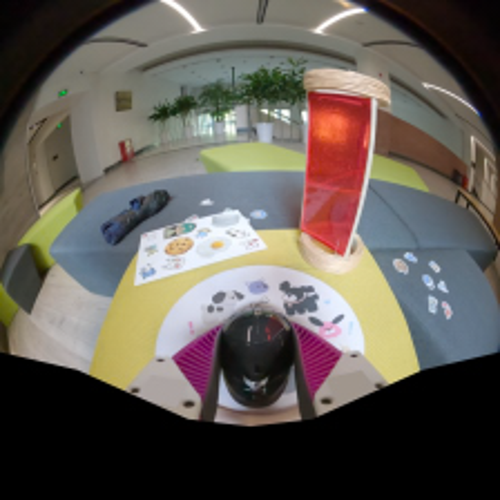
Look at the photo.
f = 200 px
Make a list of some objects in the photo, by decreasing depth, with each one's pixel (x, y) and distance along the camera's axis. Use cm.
- green potted plant: [161, 114]; 443.6 cm
- green potted plant: [184, 106]; 439.4 cm
- green potted plant: [217, 99]; 433.2 cm
- red fire extinguisher box: [126, 150]; 374.8 cm
- small sticker: [398, 264]; 31.4 cm
- small sticker: [251, 244]; 31.0 cm
- white sticker sheet: [177, 248]; 31.0 cm
- small sticker: [172, 264]; 28.1 cm
- small sticker: [146, 271]; 27.3 cm
- red translucent lamp: [342, 106]; 14.1 cm

